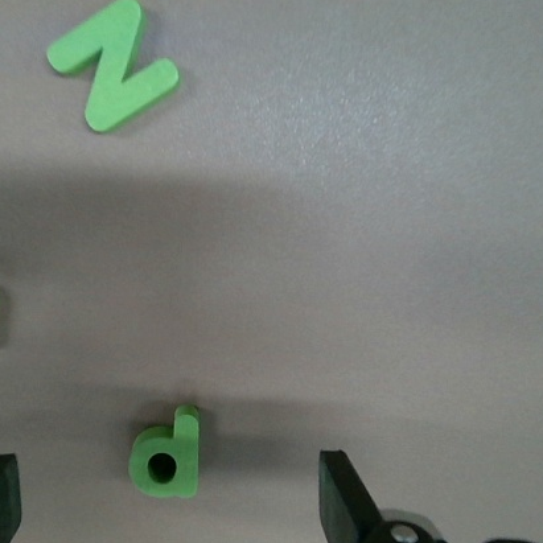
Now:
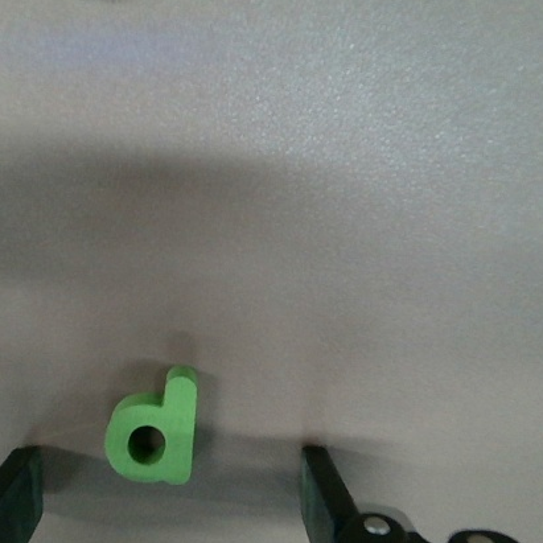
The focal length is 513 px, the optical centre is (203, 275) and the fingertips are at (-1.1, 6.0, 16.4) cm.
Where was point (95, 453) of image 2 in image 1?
[121, 477]
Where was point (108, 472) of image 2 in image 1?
[133, 492]
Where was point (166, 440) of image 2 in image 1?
[177, 464]
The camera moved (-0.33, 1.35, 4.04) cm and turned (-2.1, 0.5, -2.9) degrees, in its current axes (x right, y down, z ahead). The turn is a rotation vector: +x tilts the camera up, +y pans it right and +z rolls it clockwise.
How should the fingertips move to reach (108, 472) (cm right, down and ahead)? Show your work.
In image 1: (133, 492)
Lens distortion: small
Corrected for the turn = (133, 492) rotated by (2.1, -0.5, 2.9) degrees = (119, 467)
Shift in x = 119 - 108 = 11 px
Pixels from centre = 119 - 203 = -84 px
Depth = (focal length × move right - pixels from centre × move ahead) / shift = (513 × (-0.33) - (-84) × 4.04) / 11 = (-169.29 - (-339.36)) / 11 = 170.07 / 11 = 15.5 cm
Right of the camera = (x - centre x) × depth / focal length = (108 - 203) × 15.5 / 513 = -2.9 cm
Down from the camera = (y - centre y) × depth / focal length = (472 - 275) × 15.5 / 513 = 6.0 cm
Offset = (right, down, depth) - fingertips = (-2.9, 6.0, 15.5) - (-1.1, 6.0, 16.4) = (-1.8, 0.0, -0.9) cm
Between the fingers? yes
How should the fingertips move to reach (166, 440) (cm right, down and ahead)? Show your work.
In image 1: (177, 464)
Lens distortion: small
Corrected for the turn = (177, 464) rotated by (2.1, -0.5, 2.9) degrees = (164, 441)
Shift in x = 164 - 166 = -2 px, too small to triangulate
Depth ≈ 13.5 cm
Right of the camera = (x - centre x) × depth / focal length = (166 - 203) × 13.5 / 513 = -1.0 cm
Down from the camera = (y - centre y) × depth / focal length = (440 - 275) × 13.5 / 513 = 4.3 cm
Offset = (right, down, depth) - fingertips = (-1.0, 4.3, 13.5) - (-1.1, 6.0, 16.4) = (0.1, -1.7, -2.9) cm
Between the fingers? no
